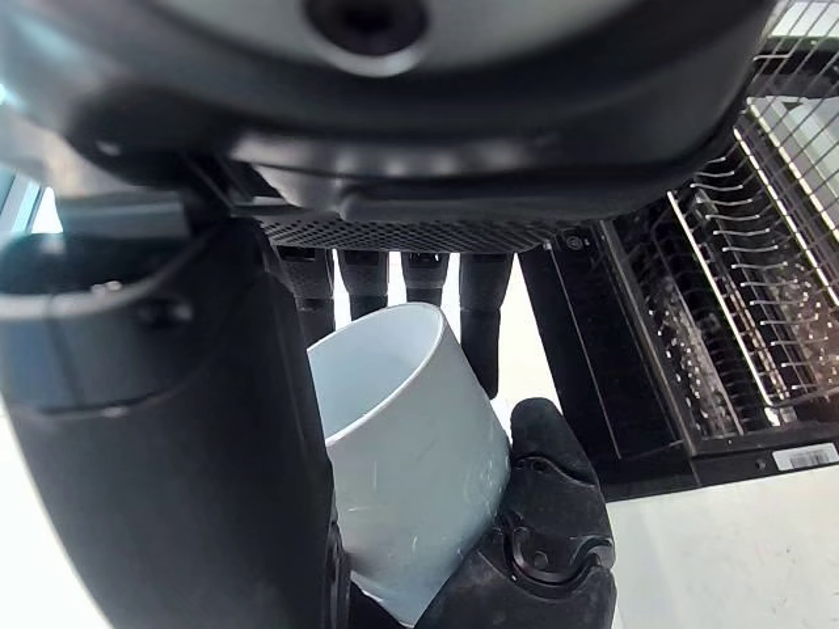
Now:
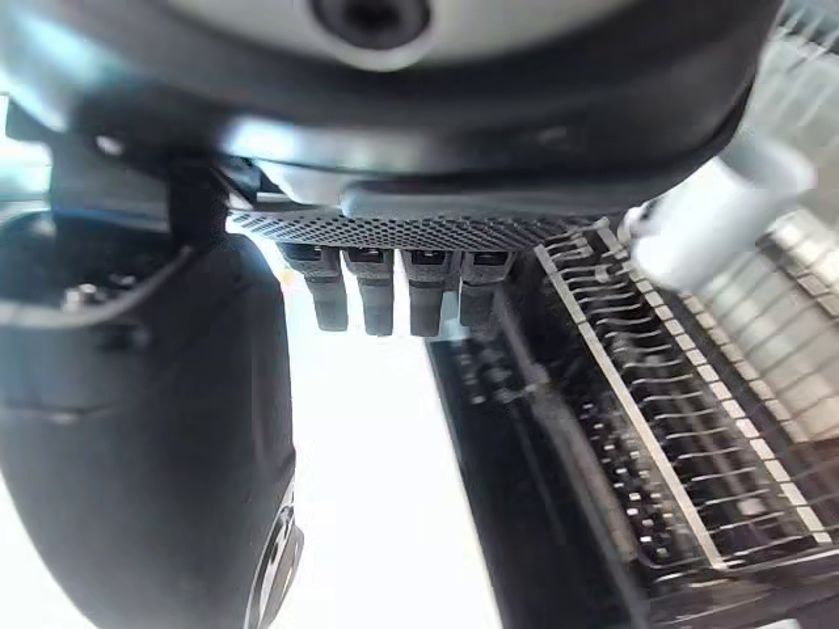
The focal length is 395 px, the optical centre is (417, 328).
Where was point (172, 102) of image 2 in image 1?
on the gripper
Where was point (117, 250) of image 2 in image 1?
on the gripper
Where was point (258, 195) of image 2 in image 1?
on the gripper
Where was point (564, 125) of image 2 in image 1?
on the gripper
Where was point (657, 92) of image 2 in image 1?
on the gripper
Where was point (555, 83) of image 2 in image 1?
on the gripper
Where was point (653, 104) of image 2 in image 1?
on the gripper
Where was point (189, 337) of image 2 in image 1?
on the gripper
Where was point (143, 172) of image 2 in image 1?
moved
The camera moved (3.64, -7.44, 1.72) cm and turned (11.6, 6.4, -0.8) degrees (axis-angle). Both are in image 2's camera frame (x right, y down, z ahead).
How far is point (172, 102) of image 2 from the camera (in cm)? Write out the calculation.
Same point in image 1: it moves with the camera, so can't triangulate
Depth by eye ≈ 4.5 cm
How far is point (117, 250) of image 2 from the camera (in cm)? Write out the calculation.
Same point in image 1: it moves with the camera, so can't triangulate
Depth by eye ≈ 4.7 cm
